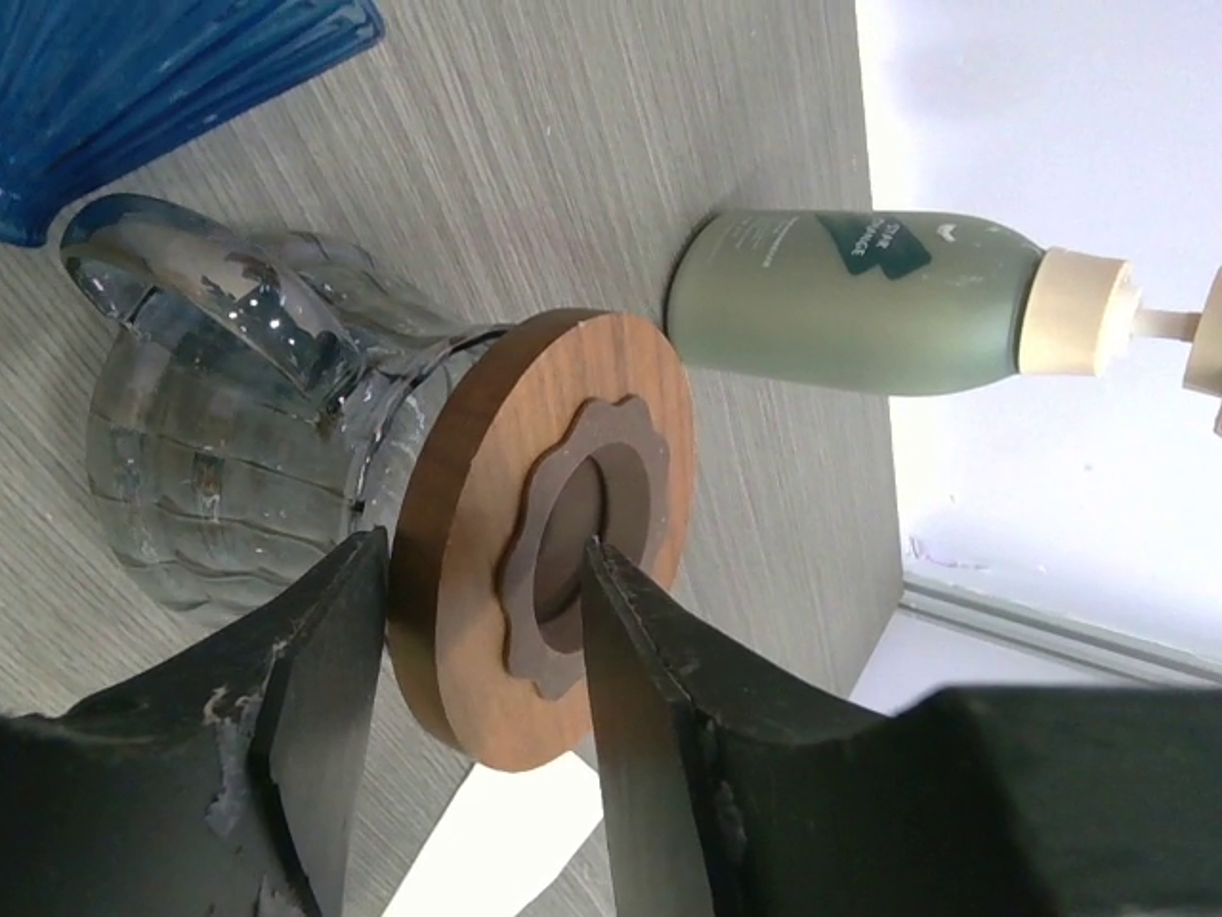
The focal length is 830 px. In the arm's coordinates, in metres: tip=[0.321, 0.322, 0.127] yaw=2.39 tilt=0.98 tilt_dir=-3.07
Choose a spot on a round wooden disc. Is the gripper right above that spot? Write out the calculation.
Round wooden disc: pixel (579, 354)
Where the gripper would land: (480, 554)
Gap right in the image ≈ 0.019 m
Gap up in the image ≈ 0.035 m
Image right, in the arm's axes = (cos(yaw), sin(yaw)) = (cos(2.39), sin(2.39)) = (-0.731, 0.683)
Image up, in the arm's axes = (-sin(yaw), cos(yaw)) = (-0.683, -0.731)
Move = gap right × image right + gap up × image up = 0.019 × (-0.731, 0.683) + 0.035 × (-0.683, -0.731) = (-0.038, -0.013) m
Goal = tip + move = (0.321, 0.322) + (-0.038, -0.013) = (0.283, 0.309) m
Distance to move = √((-0.038)² + (-0.013)²) = 0.040 m
Lined up (within 0.02 m)? 0.040 ≥ 0.02, so no
